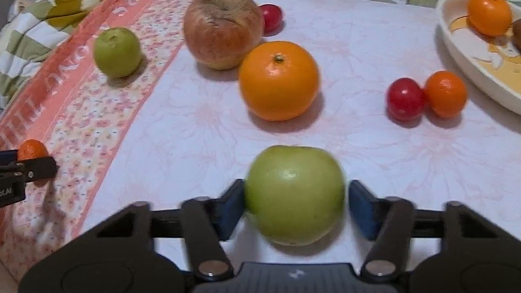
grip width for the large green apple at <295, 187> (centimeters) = 4.5
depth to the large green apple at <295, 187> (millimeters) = 115
